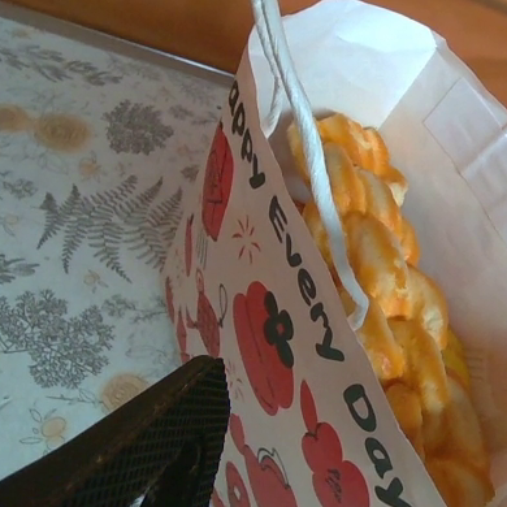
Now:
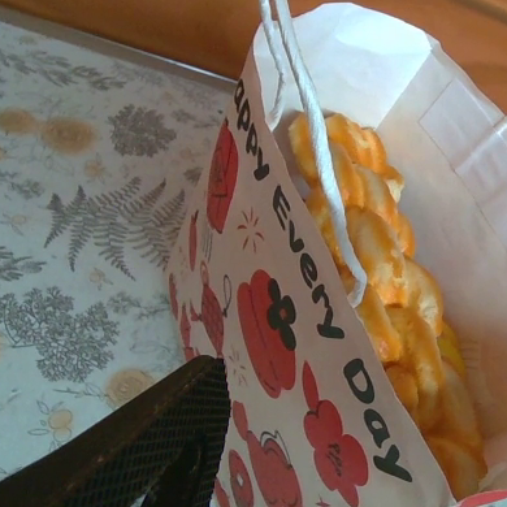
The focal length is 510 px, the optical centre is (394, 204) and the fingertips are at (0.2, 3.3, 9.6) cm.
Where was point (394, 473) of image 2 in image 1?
[397, 506]
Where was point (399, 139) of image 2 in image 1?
[403, 140]
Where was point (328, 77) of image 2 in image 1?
[327, 75]
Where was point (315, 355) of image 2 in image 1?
[313, 375]
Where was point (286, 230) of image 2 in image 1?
[283, 243]
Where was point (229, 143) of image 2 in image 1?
[224, 147]
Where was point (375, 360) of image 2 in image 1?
[376, 386]
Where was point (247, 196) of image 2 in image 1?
[242, 204]
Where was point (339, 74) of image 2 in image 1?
[340, 72]
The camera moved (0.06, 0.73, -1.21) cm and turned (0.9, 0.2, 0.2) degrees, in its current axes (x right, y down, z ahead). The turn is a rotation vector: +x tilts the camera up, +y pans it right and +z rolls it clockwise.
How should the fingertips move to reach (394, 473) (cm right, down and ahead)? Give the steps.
In image 1: (397, 506)
Lens distortion: small
Corrected for the turn = (397, 506) rotated by (-0.9, -0.2, -0.2) degrees = (396, 517)
Parallax in y = 517 - 473 = 44 px
Pixels from centre = 517 - 204 = 313 px
Depth = (focal length × move down - pixels from centre × move ahead) / parallax = (510 × 0.73 - 313 × (-1.21)) / 44 = (372.3 - (-378.73)) / 44 = 751.03 / 44 = 17.1 cm
Right of the camera = (x - centre x) × depth / focal length = (394 - 394) × 17.1 / 510 = 0.0 cm
Down from the camera = (y - centre y) × depth / focal length = (473 - 204) × 17.1 / 510 = 9.0 cm
Offset = (right, down, depth) - fingertips = (0.0, 9.0, 17.1) - (0.2, 3.3, 9.6) = (-0.2, 5.7, 7.5) cm
Between the fingers? no
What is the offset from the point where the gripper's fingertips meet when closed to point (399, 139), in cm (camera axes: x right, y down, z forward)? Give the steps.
In image 1: (403, 140)
Lens distortion: small
Corrected for the turn = (403, 140) rotated by (-0.9, -0.2, -0.2) degrees = (401, 148)
Parallax in y = 148 - 139 = 9 px, too small to triangulate
Estimated depth ≈ 33.0 cm
Right of the camera = (x - centre x) × depth / focal length = (399 - 394) × 33.0 / 510 = 0.3 cm
Down from the camera = (y - centre y) × depth / focal length = (139 - 204) × 33.0 / 510 = -4.2 cm
Offset = (right, down, depth) - fingertips = (0.3, -4.2, 33.0) - (0.2, 3.3, 9.6) = (0.1, -7.5, 23.4) cm
Between the fingers? no
